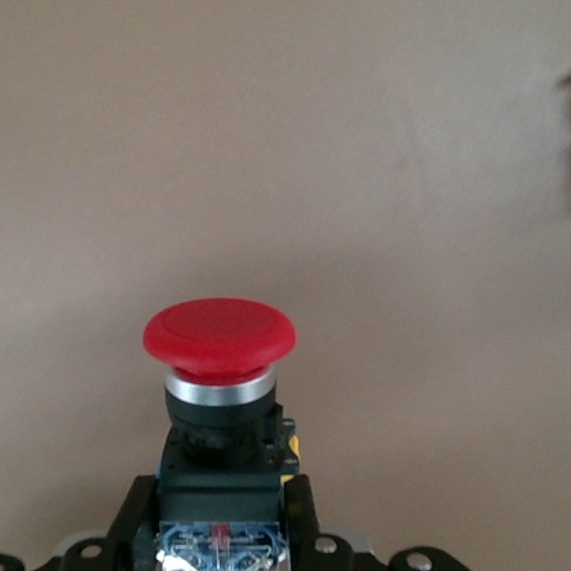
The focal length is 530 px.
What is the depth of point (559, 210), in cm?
31.7
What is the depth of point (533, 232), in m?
0.321
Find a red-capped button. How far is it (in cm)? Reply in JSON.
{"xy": [217, 341], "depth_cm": 13.9}
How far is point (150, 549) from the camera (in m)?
0.143
